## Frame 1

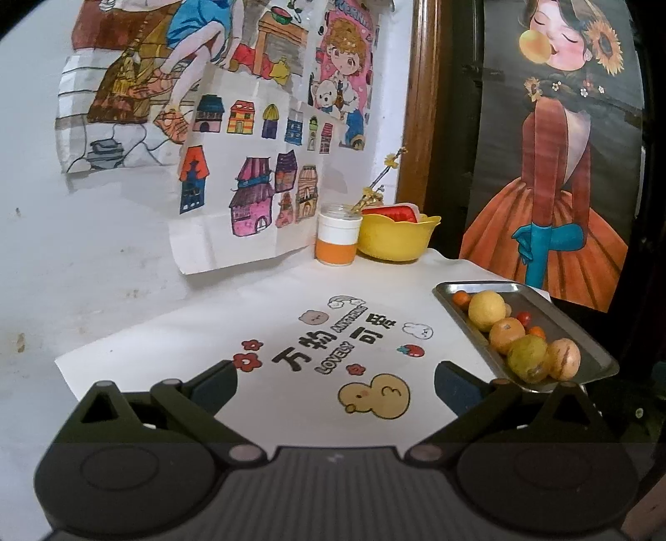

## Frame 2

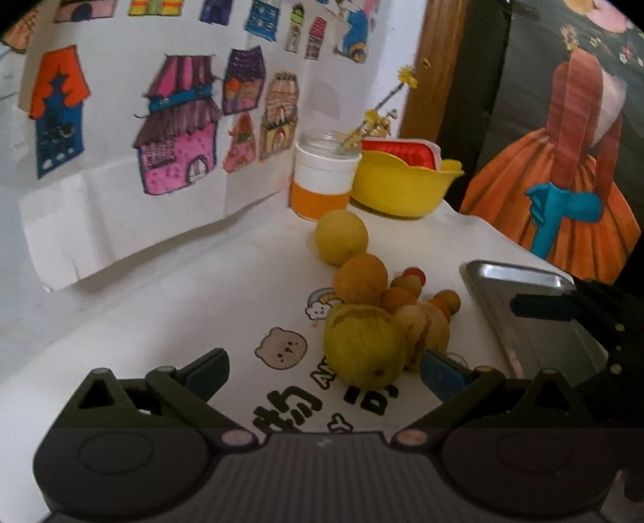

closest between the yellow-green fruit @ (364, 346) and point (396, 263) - the yellow-green fruit @ (364, 346)
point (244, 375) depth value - 7 inches
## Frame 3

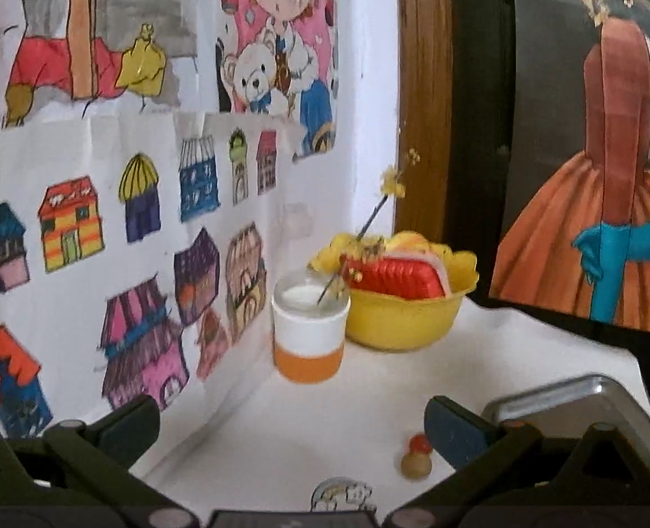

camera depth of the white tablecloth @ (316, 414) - 16 inches
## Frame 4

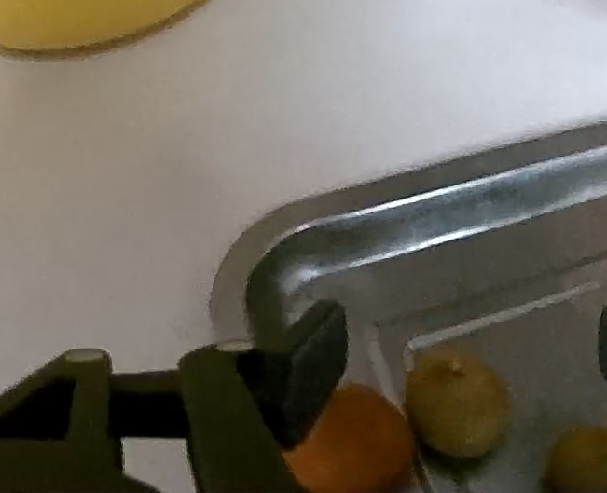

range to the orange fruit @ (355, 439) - 6 inches
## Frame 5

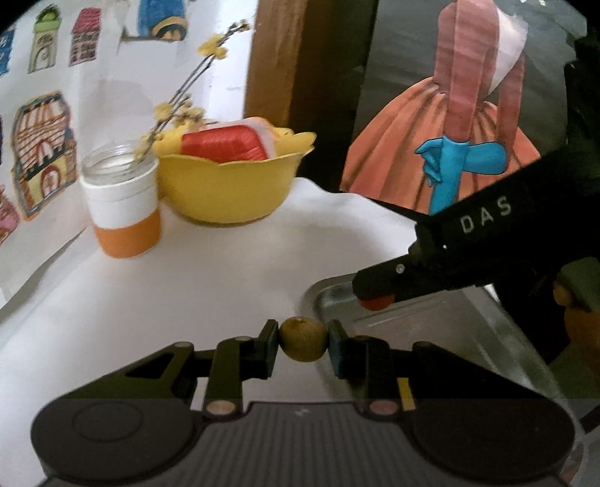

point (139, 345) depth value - 7 inches
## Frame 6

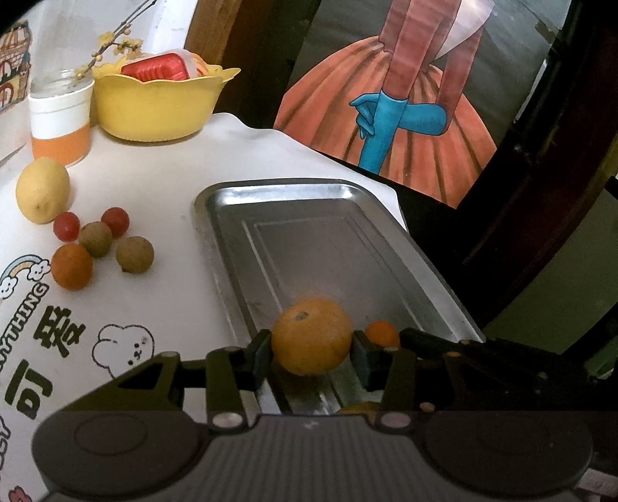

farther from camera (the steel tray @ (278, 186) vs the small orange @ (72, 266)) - the steel tray
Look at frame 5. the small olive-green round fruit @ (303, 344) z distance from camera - 5 inches
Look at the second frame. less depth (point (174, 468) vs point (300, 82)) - point (174, 468)
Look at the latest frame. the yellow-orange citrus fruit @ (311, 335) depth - 5 inches
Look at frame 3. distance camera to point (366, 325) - 19 inches
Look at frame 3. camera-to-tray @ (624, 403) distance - 14 inches
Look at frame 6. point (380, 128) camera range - 25 inches
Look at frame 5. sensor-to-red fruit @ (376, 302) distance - 7 inches
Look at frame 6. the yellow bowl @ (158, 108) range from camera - 10 inches
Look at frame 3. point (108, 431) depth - 4 inches
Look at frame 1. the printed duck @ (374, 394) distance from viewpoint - 10 inches
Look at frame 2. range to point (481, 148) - 25 inches
